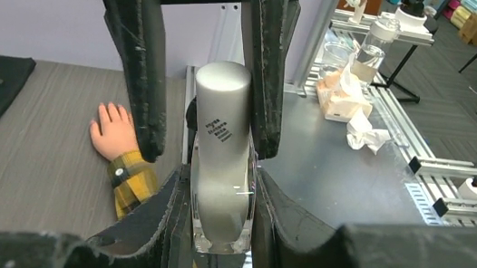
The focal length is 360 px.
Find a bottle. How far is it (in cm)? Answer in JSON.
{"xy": [384, 30], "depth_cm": 86.9}
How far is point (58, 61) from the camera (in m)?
0.853
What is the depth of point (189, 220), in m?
0.110
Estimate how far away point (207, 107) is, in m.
0.095
